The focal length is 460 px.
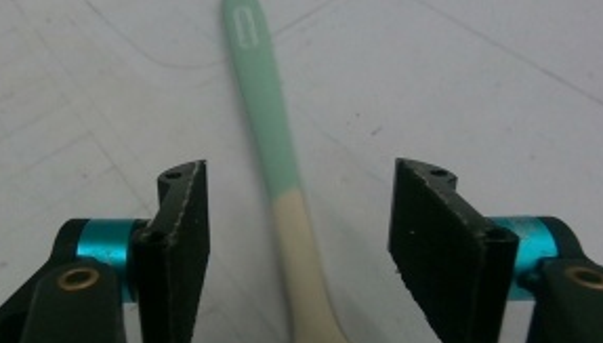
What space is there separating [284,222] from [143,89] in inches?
2.97

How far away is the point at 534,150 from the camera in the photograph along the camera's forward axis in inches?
5.61

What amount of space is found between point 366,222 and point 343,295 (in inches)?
0.88

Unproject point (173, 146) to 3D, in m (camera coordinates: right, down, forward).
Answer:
(-0.042, -0.008, 0.145)

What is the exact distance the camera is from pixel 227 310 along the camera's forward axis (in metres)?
0.11

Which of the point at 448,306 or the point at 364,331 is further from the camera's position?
the point at 364,331

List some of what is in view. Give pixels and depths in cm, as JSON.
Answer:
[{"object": "spoon", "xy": [282, 213], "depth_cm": 12.8}]

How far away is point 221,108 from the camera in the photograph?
0.505ft

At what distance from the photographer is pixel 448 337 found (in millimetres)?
79

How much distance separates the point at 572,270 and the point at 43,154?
147 mm

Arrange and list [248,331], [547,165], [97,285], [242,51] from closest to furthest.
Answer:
[97,285]
[248,331]
[547,165]
[242,51]

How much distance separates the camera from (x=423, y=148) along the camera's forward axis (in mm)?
144

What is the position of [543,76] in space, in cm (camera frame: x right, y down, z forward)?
(7.9, -3.1, 16.0)

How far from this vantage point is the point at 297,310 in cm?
11.2

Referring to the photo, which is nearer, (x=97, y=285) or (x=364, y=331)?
(x=97, y=285)

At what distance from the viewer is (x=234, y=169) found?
13.9cm

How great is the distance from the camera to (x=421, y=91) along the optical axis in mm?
157

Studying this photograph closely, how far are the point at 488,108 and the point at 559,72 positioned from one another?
0.03m
